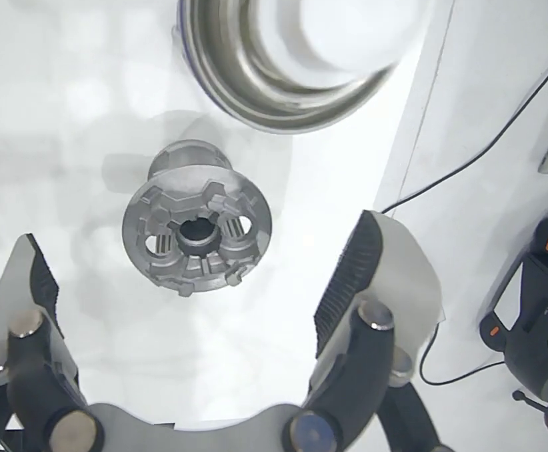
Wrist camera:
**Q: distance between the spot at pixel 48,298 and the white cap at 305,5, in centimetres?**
Somewhere around 9.9 cm.

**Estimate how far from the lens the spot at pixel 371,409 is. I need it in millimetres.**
It's 70 mm away.

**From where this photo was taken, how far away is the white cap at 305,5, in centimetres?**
Roughly 4.0 cm.

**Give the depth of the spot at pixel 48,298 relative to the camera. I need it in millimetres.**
The spot at pixel 48,298 sits about 87 mm away.

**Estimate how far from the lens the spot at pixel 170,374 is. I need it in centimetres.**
24.3 cm from the camera.

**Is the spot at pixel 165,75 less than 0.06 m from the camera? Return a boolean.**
false

